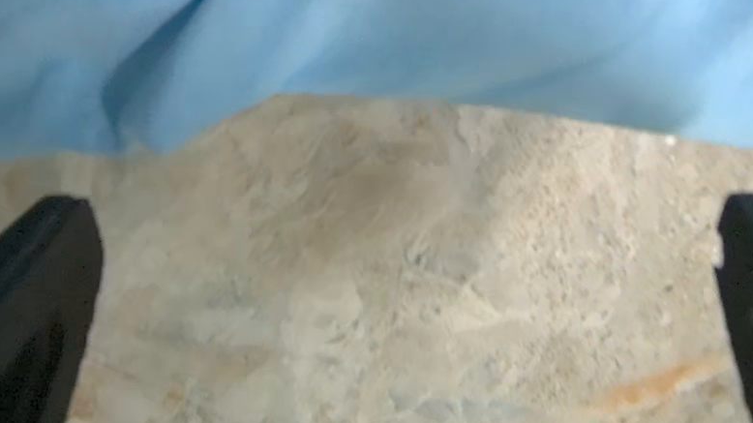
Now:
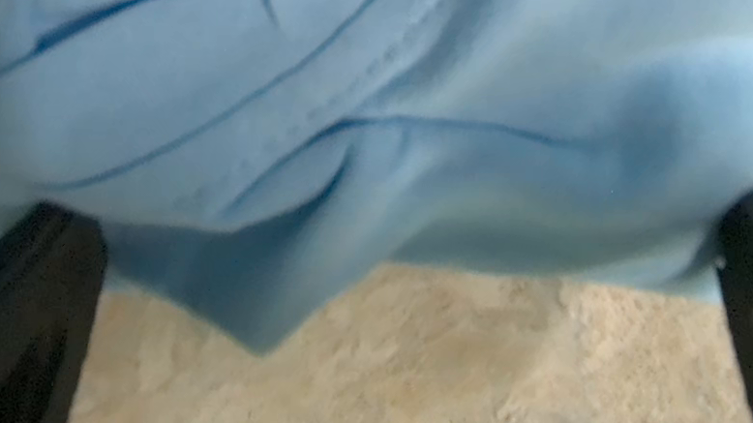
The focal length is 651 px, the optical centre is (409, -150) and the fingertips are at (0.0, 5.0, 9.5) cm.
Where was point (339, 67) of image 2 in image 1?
out of view
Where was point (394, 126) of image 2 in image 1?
out of view
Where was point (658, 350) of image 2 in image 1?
[556, 187]
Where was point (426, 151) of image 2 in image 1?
out of view
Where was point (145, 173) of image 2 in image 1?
out of view
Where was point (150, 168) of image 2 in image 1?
out of view
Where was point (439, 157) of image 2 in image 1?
out of view
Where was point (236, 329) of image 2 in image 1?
[142, 138]
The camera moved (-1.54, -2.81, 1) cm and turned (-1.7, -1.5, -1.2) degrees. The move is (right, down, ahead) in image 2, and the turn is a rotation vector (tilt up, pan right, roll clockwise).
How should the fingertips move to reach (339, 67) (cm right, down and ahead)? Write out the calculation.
Match in image 1: out of view, so can't triangulate
Estimated depth: about 8.7 cm
Right of the camera: about -0.9 cm
Down from the camera: about 2.7 cm
Offset = (right, down, depth) - fingertips = (-0.9, 2.7, 8.7) - (0.0, 5.0, 9.5) = (-0.9, -2.3, -0.8) cm
Between the fingers? no
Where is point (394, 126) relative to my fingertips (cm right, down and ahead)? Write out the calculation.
Match in image 1: out of view, so can't triangulate
Estimated depth: about 9.2 cm
Right of the camera: about -0.2 cm
Down from the camera: about 3.7 cm
Offset = (right, down, depth) - fingertips = (-0.2, 3.7, 9.2) - (0.0, 5.0, 9.5) = (-0.2, -1.3, -0.3) cm
Between the fingers? maybe
